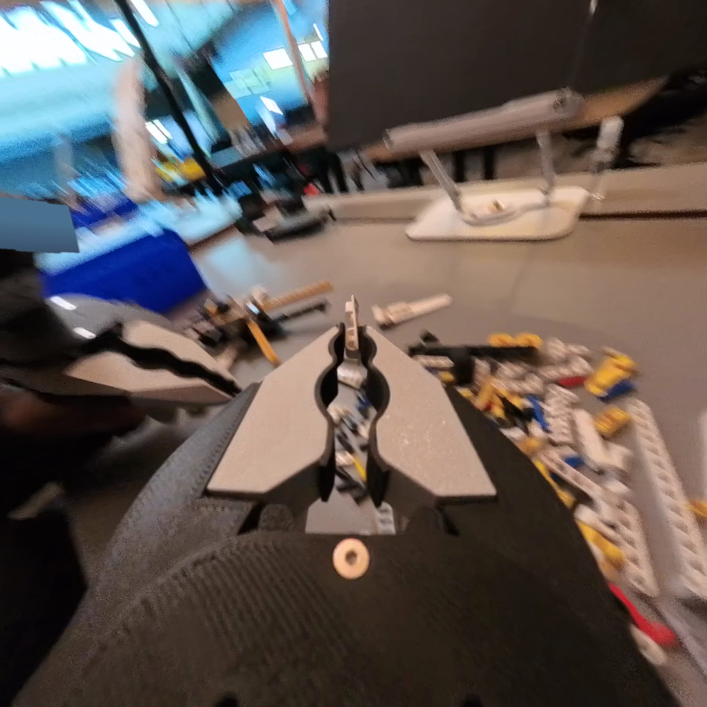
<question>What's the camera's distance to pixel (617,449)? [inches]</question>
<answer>Looks like 6.7 inches.</answer>
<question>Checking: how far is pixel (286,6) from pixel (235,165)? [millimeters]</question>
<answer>Around 4630 millimeters.</answer>
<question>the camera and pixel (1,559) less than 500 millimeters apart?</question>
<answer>Yes</answer>
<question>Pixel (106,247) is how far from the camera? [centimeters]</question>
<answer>60.6 centimeters.</answer>
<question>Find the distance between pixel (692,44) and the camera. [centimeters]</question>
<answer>It's about 22.2 centimeters away.</answer>
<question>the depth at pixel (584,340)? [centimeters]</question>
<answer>About 24.2 centimeters from the camera.</answer>
